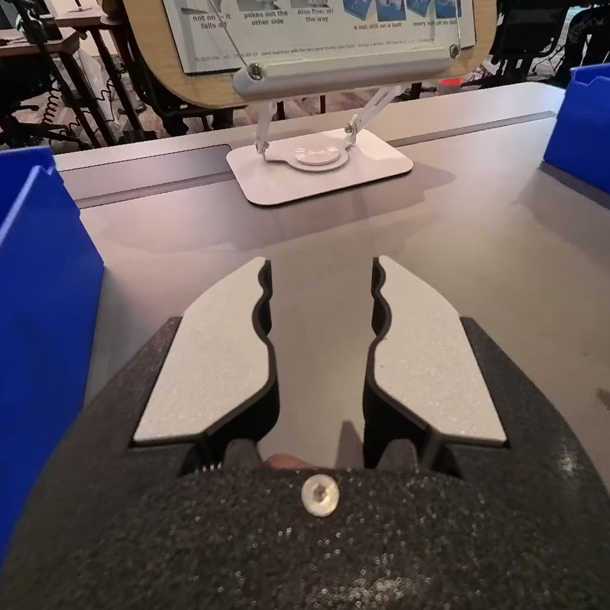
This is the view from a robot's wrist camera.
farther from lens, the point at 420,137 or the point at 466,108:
the point at 466,108
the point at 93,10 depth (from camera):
176.3 centimetres
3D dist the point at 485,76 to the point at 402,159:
333.0 centimetres
